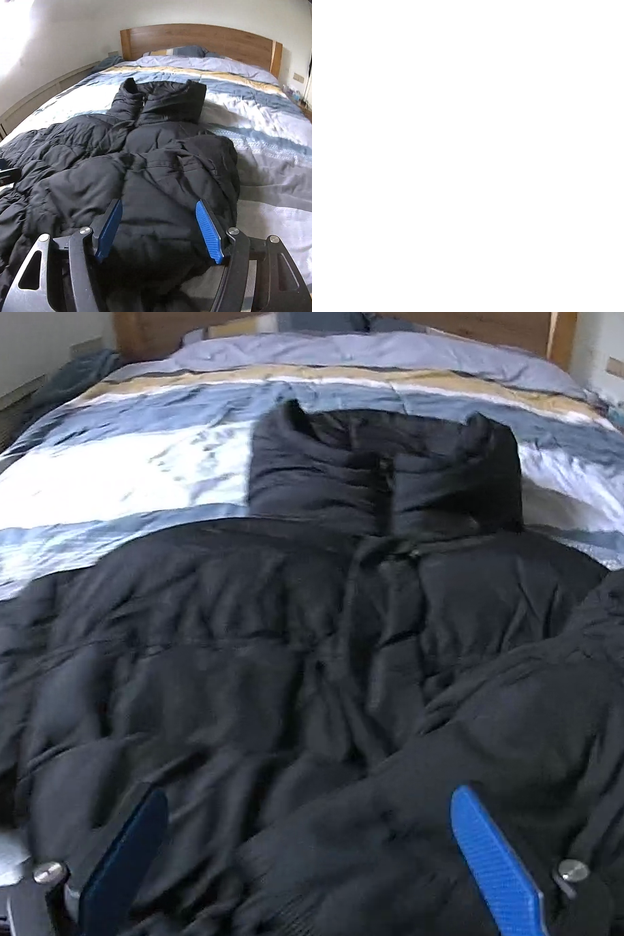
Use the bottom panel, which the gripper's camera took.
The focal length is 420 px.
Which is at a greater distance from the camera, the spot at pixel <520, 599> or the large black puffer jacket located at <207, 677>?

spot at pixel <520, 599>

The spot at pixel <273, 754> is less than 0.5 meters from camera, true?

Yes

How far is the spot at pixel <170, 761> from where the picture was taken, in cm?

19.2

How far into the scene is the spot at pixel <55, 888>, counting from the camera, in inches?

2.3

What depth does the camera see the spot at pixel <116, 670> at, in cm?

24.9

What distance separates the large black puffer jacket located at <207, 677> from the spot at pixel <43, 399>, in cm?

169.5

